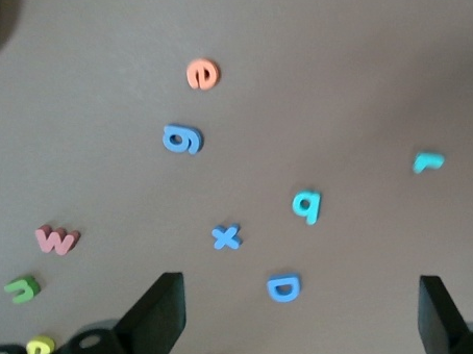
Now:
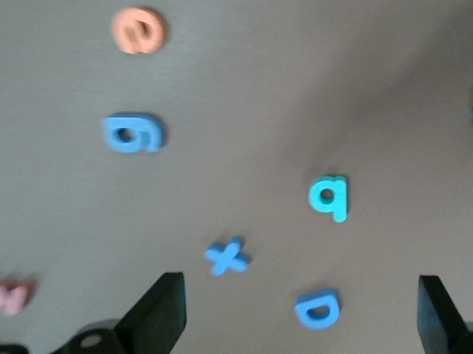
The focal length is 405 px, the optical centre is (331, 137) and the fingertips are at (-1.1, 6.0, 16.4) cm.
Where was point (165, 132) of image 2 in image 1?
[202, 142]
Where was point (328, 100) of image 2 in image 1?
[317, 139]
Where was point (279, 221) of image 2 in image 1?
[268, 216]
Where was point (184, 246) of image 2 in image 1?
[198, 223]
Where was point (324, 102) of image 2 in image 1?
[314, 140]
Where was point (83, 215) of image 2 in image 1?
[132, 189]
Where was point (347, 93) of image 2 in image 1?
[330, 137]
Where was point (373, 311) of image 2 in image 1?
[324, 295]
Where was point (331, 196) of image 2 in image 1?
[307, 205]
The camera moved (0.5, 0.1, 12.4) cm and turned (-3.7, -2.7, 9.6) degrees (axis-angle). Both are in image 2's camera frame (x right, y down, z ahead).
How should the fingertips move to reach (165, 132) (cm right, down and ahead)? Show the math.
In image 1: (202, 142)
Lens distortion: small
Corrected for the turn = (202, 142) rotated by (3.7, 2.7, -9.6) degrees = (223, 136)
Parallax in x = 223 − 165 = 58 px
Pixels from centre = 223 − 331 = -108 px
Depth = (focal length × move right − pixels from centre × move ahead) ÷ parallax = (405 × 0.5 − (-108) × 12.4) ÷ 58 = (202.5 − (-1339.2)) ÷ 58 = 1541.7 ÷ 58 = 26.6 cm
Right of the camera = (x − centre x) × depth ÷ focal length = (165 − 331) × 26.6 ÷ 405 = -10.9 cm
Down from the camera = (y − centre y) × depth ÷ focal length = (132 − 137) × 26.6 ÷ 405 = -0.3 cm
From the fingertips = (right, down, depth) − fingertips = (-10.9, -0.3, 26.6) − (-1.1, 6.0, 16.4) = (-9.8, -6.3, 10.2) cm
Between the fingers? no
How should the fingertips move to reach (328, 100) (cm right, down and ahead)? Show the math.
In image 1: (317, 139)
Lens distortion: small, but the point shifts too little to triangulate reliably
Depth ≈ 25.7 cm
Right of the camera = (x − centre x) × depth ÷ focal length = (328 − 331) × 25.7 ÷ 405 = -0.2 cm
Down from the camera = (y − centre y) × depth ÷ focal length = (100 − 137) × 25.7 ÷ 405 = -2.3 cm
From the fingertips = (right, down, depth) − fingertips = (-0.2, -2.3, 25.7) − (-1.1, 6.0, 16.4) = (0.9, -8.3, 9.3) cm
Between the fingers? no
